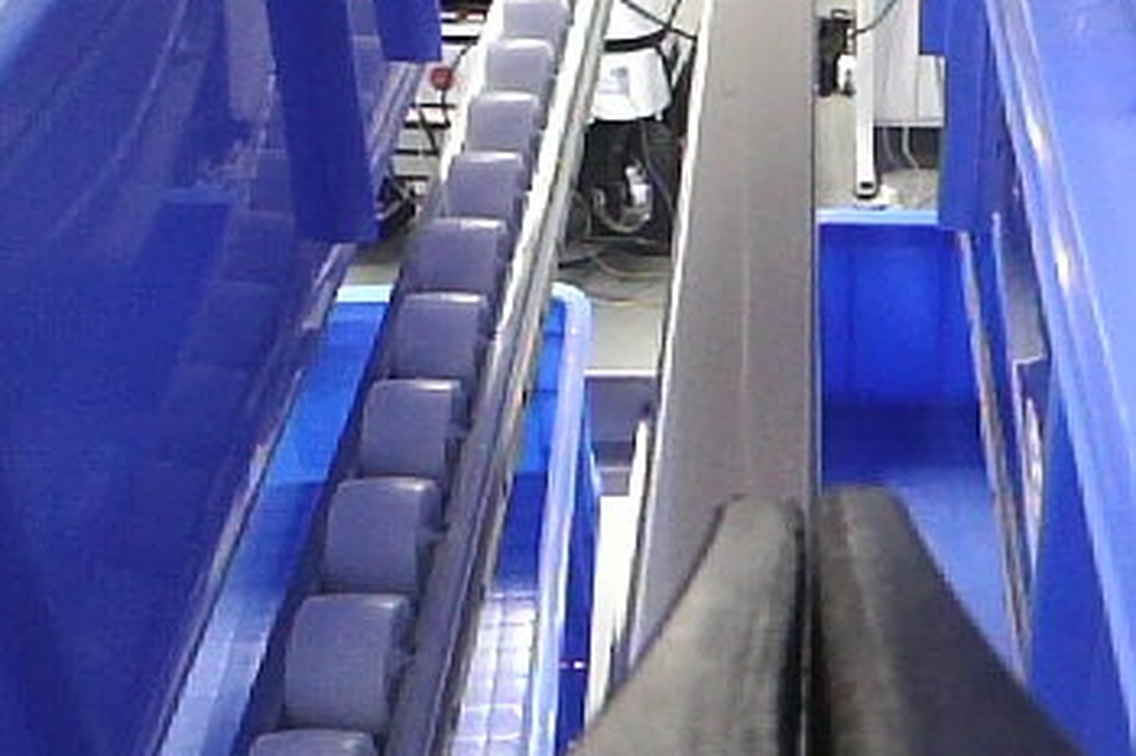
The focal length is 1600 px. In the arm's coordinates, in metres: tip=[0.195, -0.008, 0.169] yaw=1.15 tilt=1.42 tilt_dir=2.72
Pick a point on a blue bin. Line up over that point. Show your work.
Blue bin: pixel (102, 4)
Spot straight below the gripper: (799, 699)
Error right in the image ≈ -0.104 m
Error up in the image ≈ 0.137 m
Image right, in the arm's axes = (cos(yaw), sin(yaw)) = (cos(1.15), sin(1.15)) = (0.408, 0.913)
Image up, in the arm's axes = (-sin(yaw), cos(yaw)) = (-0.913, 0.408)
Move = error right × image right + error up × image up = -0.104 × (0.408, 0.913) + 0.137 × (-0.913, 0.408) = (-0.168, -0.039) m
Goal = tip + move = (0.195, -0.008) + (-0.168, -0.039) = (0.027, -0.047) m
Distance to move = √((-0.168)² + (-0.039)²) = 0.172 m
Already lined up (within 0.02 m)? 0.172 ≥ 0.02, so no
